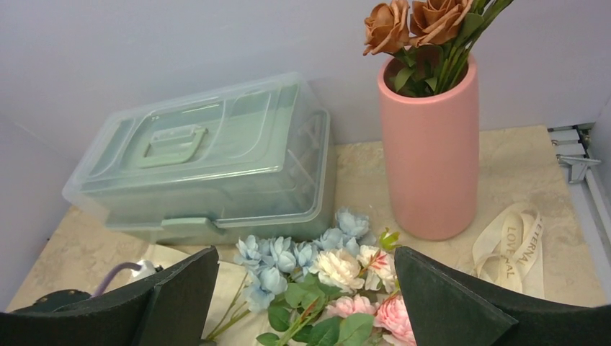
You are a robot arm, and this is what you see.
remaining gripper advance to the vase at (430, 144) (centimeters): 17
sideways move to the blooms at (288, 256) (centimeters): left 3
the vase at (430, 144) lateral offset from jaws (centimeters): right 12
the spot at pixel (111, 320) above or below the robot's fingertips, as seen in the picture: below
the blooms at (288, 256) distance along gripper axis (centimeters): 19
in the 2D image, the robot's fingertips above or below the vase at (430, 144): below
